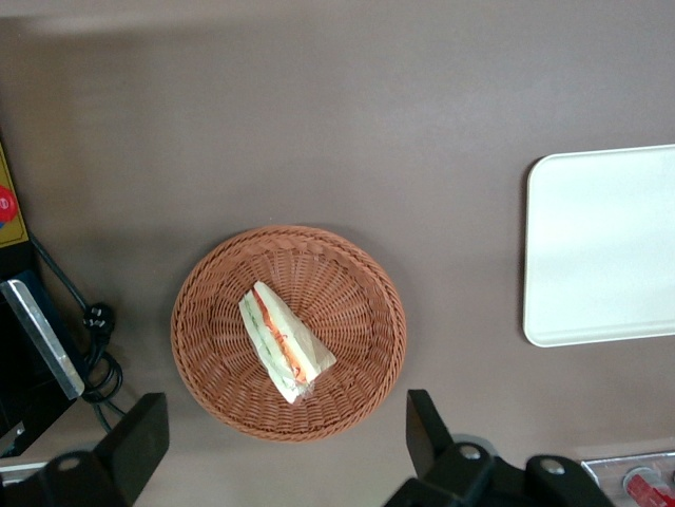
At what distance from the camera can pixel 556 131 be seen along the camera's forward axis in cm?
51.3

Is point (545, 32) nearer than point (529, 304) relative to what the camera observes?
Yes

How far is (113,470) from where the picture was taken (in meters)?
0.107

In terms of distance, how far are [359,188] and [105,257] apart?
341mm

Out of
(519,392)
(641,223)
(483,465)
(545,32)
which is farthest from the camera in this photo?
(519,392)

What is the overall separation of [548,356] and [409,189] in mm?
321

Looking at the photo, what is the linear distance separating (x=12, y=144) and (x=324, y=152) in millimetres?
377

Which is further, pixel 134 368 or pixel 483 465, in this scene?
pixel 134 368

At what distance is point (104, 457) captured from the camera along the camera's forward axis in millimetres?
107

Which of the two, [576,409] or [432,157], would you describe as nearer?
[432,157]

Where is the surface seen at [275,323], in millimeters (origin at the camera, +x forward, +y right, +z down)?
(479, -76, 75)

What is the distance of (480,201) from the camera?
0.532m

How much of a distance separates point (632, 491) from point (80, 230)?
88.2 centimetres

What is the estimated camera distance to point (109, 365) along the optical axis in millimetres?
560

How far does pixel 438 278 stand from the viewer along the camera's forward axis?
21.87 inches

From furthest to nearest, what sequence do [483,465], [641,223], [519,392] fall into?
1. [519,392]
2. [641,223]
3. [483,465]

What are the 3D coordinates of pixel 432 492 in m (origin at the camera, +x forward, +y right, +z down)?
(0.083, 0.019, 0.048)

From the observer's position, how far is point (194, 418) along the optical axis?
1.944 ft

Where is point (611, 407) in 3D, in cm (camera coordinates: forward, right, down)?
(61.5, 41.0, 22.4)

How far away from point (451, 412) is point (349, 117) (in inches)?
17.44

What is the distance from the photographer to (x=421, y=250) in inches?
21.48

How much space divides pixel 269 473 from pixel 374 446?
0.167 meters

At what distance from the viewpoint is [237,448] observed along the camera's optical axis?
608mm
